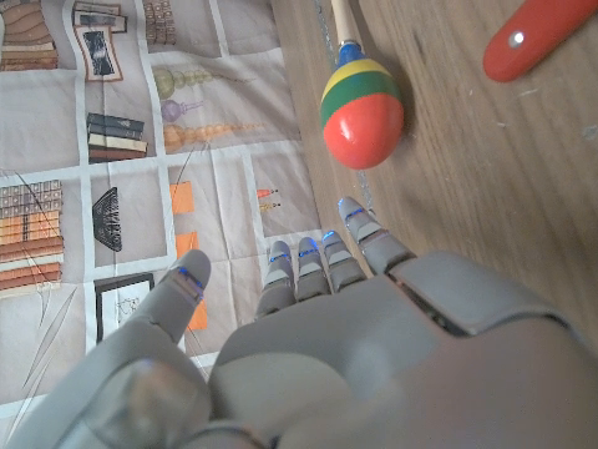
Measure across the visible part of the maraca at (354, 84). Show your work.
True span ≈ 4.3 cm
Endpoints: (327, 84), (395, 84)
Span in the image = 395 − 327 = 68 px
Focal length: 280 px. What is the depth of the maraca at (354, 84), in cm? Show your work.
Depth = focal length × true span / span in the image = 280 × 4.3 / 68 = 17.7 cm
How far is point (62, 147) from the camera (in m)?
0.519
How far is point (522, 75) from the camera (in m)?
0.109
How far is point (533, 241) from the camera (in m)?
0.118
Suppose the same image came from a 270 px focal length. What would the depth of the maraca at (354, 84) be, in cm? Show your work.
Depth = focal length × true span / span in the image = 270 × 4.3 / 68 = 17.1 cm
